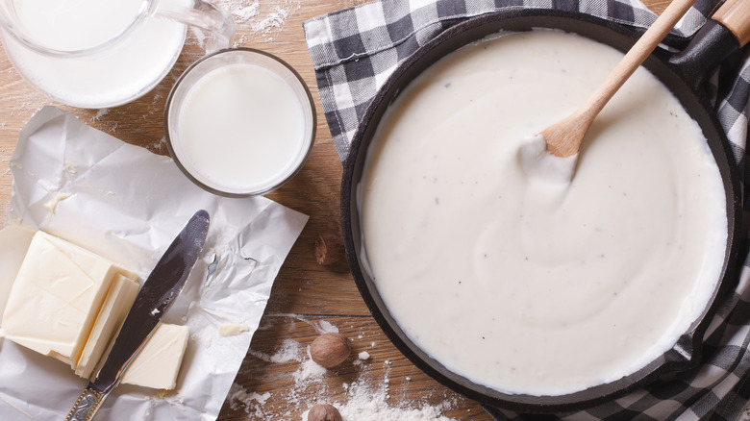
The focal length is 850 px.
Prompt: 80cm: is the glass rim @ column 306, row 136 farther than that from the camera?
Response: no

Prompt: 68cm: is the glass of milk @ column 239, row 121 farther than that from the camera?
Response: no

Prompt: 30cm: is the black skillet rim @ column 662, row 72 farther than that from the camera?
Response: yes

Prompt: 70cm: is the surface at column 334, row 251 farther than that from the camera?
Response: no

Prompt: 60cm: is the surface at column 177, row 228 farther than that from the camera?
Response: no

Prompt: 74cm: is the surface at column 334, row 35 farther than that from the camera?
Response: no

